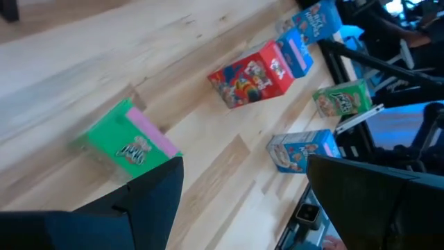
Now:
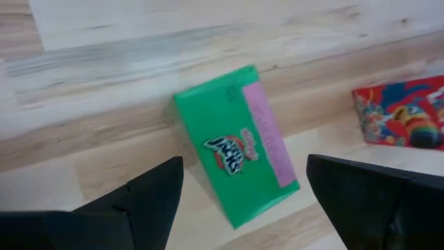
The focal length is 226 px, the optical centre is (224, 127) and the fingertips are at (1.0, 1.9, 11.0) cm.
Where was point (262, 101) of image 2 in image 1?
[140, 117]
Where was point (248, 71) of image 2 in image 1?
[125, 103]
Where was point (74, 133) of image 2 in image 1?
out of view
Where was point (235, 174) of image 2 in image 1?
[142, 163]
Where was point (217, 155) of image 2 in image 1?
[127, 157]
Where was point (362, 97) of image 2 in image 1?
[214, 79]
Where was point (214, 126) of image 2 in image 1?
[118, 142]
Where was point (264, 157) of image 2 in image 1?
[154, 147]
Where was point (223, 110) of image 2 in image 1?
[119, 131]
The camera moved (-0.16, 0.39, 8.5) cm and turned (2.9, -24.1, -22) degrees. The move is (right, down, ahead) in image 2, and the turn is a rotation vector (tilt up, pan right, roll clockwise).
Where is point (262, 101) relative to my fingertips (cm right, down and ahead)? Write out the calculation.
In image 1: (140, 117)
Lens distortion: small
Without the rotation = (140, 117) rotated by (-2.9, 24.1, 22) degrees = (244, 117)
Parallax in x = 244 - 262 = -18 px
Pixels from centre = 244 - 224 = 20 px
Depth = (focal length * move right - pixels from centre * move ahead) / parallax = (226 * (-0.16) - 20 * 8.5) / (-18) = (-36.16 - 170) / (-18) = -206.16 / (-18) = 11.5 cm
Right of the camera = (x - centre x) * depth / focal length = (262 - 224) * 11.5 / 226 = 1.9 cm
Down from the camera = (y - centre y) * depth / focal length = (101 - 127) * 11.5 / 226 = -1.3 cm
Offset = (right, down, depth) - fingertips = (1.9, -1.3, 11.5) - (1.0, 1.9, 11.0) = (0.9, -3.2, 0.5) cm
Between the fingers? no
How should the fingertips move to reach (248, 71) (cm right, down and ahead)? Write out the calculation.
In image 1: (125, 103)
Lens distortion: small
Without the rotation = (125, 103) rotated by (-2.9, 24.1, 22) degrees = (236, 101)
Parallax in y = 101 - 71 = 30 px
Pixels from centre = 101 - 127 = -26 px
Depth = (focal length * move down - pixels from centre * move ahead) / parallax = (226 * 0.39 - (-26) * 8.5) / 30 = (88.14 - (-221)) / 30 = 309.14 / 30 = 10.3 cm
Right of the camera = (x - centre x) * depth / focal length = (248 - 224) * 10.3 / 226 = 1.1 cm
Down from the camera = (y - centre y) * depth / focal length = (71 - 127) * 10.3 / 226 = -2.6 cm
Offset = (right, down, depth) - fingertips = (1.1, -2.6, 10.3) - (1.0, 1.9, 11.0) = (0.1, -4.5, -0.7) cm
Between the fingers? no
